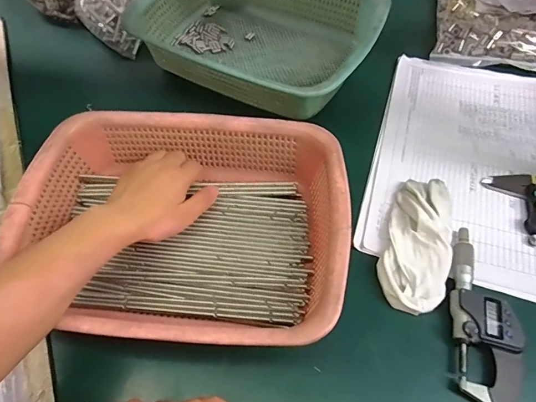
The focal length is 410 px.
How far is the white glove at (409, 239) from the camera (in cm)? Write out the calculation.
Opposite edges: (433, 178), (408, 313)
Physical span: about 13.6 cm
Apparent span = sqrt((433 - 408)^2 + (313 - 178)^2) = 137 px
Distance = focal length * physical span / apparent span = 410 * 13.6 / 137 = 40.7 cm
